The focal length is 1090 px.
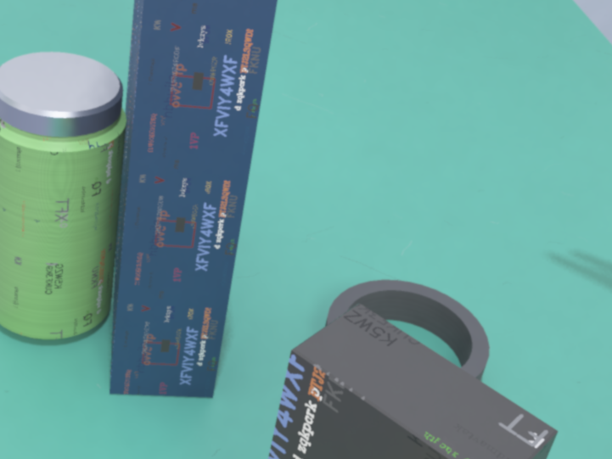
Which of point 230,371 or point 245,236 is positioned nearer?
point 230,371

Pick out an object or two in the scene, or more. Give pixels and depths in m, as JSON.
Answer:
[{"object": "jar", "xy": [53, 193], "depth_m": 0.552}]

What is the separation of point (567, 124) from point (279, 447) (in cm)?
59.4

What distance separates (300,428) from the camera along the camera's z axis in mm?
403

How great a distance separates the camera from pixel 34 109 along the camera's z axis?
52.9 cm

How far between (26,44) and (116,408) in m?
0.413

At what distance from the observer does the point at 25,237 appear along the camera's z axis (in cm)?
56.8

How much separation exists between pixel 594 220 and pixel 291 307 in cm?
27.0

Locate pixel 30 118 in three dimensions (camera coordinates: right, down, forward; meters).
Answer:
(-0.134, -0.054, 0.530)

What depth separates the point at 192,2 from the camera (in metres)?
0.460

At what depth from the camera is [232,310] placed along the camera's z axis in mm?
664

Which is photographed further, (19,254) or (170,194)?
(19,254)

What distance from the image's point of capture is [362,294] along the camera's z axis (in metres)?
0.658

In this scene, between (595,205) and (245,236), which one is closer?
(245,236)

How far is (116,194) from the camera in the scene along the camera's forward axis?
58.4cm

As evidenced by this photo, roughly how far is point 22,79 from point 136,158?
90 mm

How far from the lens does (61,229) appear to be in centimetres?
56.6

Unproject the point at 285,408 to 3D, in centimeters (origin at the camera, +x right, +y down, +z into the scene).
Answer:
(-0.8, 6.6, 40.4)
